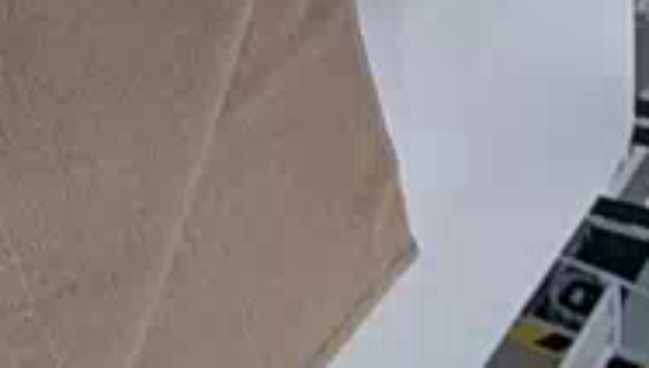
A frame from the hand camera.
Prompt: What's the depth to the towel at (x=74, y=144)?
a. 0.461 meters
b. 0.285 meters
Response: b. 0.285 meters

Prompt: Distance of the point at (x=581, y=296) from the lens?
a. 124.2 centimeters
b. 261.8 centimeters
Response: b. 261.8 centimeters

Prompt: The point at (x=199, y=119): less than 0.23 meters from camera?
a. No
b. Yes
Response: a. No

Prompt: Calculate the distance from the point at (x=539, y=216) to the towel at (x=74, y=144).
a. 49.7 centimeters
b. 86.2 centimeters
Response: a. 49.7 centimeters

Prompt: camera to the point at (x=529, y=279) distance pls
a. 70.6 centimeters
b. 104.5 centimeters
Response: a. 70.6 centimeters

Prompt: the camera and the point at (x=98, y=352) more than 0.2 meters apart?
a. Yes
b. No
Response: a. Yes

